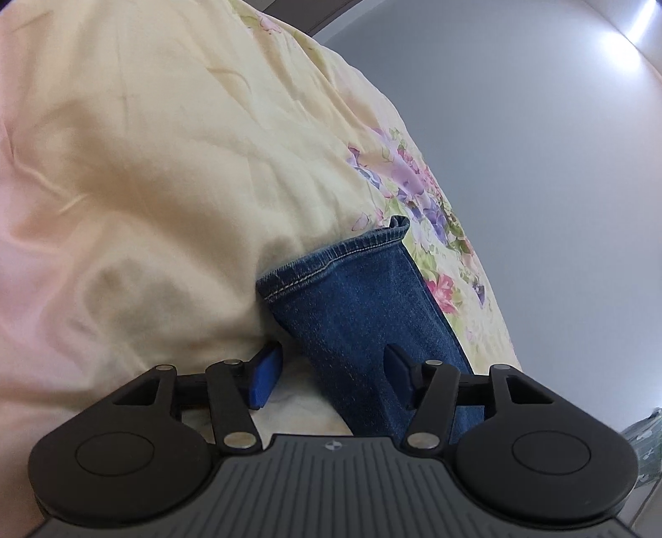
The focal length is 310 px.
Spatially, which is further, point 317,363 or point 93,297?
point 317,363

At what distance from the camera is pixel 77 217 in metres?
0.067

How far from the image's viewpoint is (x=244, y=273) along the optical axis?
113mm

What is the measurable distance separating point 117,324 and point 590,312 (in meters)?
2.150

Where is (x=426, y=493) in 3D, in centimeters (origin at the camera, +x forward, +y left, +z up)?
(4.3, -1.7, -4.1)

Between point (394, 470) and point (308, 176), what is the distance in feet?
0.542

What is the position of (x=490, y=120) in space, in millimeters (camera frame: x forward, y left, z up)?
(1608, -1008, 946)

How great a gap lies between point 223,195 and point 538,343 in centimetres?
206.4

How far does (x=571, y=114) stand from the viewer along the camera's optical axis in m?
1.329

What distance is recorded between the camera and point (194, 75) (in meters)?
0.111

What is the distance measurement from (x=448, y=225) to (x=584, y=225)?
1550 mm

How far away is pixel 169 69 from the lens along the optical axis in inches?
3.86

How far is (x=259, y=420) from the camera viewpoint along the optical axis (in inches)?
3.64

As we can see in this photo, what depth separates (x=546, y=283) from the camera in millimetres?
1547

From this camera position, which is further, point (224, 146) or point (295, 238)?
point (295, 238)

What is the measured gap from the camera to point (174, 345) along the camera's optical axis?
84 mm

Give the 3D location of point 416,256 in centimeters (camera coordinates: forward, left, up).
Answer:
(31.4, -8.9, 1.3)

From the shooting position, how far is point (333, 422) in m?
0.120

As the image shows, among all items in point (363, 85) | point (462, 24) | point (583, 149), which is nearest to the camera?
point (363, 85)

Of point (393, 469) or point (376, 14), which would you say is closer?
point (393, 469)

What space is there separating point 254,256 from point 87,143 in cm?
7.6

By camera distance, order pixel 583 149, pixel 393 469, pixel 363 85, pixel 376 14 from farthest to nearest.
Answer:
pixel 376 14
pixel 583 149
pixel 363 85
pixel 393 469

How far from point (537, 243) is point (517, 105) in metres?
0.886
